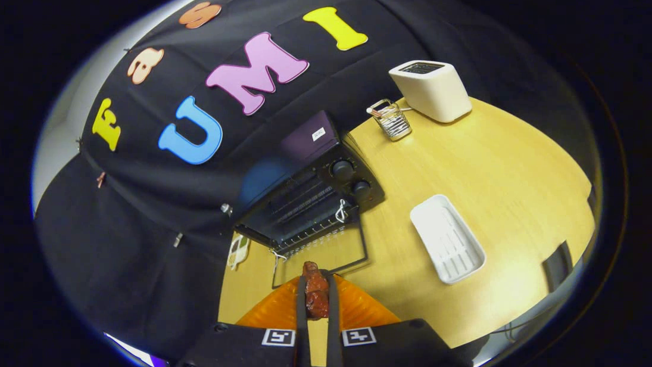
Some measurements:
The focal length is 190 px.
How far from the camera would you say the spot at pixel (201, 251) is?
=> 94.1 centimetres
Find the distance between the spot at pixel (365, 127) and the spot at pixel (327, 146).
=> 39.9 centimetres
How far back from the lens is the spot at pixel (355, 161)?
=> 33.3 centimetres
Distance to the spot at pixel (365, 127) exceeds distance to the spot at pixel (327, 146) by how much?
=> 33.9 centimetres
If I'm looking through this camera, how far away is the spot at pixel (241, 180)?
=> 90.4 centimetres
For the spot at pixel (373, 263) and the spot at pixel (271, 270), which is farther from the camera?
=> the spot at pixel (271, 270)
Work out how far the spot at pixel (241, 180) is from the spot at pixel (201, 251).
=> 58.9 centimetres
